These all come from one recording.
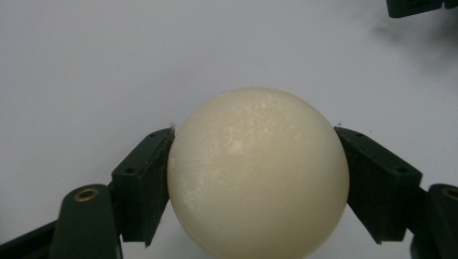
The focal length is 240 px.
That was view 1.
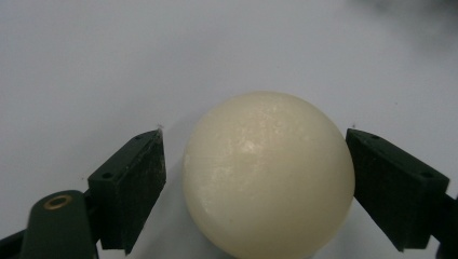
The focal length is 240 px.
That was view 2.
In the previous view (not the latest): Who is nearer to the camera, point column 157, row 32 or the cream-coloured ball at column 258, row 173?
The closer one is the cream-coloured ball at column 258, row 173.

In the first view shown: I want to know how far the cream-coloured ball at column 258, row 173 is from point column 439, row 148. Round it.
I get 18 cm.

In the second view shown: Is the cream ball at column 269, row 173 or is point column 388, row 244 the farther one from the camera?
Point column 388, row 244, I'd say.

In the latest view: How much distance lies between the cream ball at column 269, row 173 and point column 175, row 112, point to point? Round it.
Around 7 cm, point to point.

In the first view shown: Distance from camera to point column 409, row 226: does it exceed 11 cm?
No.

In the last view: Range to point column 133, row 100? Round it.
The depth is 13 cm.

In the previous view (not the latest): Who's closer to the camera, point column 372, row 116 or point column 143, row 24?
Point column 372, row 116 is closer.

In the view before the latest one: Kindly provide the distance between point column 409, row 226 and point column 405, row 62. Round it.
Around 20 cm.

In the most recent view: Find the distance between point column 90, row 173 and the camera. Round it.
Maybe 12 cm.

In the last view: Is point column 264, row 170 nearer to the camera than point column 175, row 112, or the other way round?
Point column 264, row 170 sits closer.

